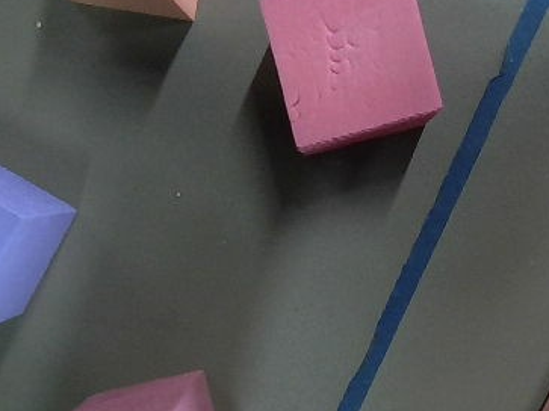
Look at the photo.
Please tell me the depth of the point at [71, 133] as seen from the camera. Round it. 35 cm, roughly.
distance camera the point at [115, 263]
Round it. I'd estimate 35 cm.
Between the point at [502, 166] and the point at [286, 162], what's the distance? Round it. 10 cm or so.
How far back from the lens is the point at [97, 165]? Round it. 35 cm, roughly.
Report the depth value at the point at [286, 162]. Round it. Depth: 34 cm.
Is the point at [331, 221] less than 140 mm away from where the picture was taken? No.
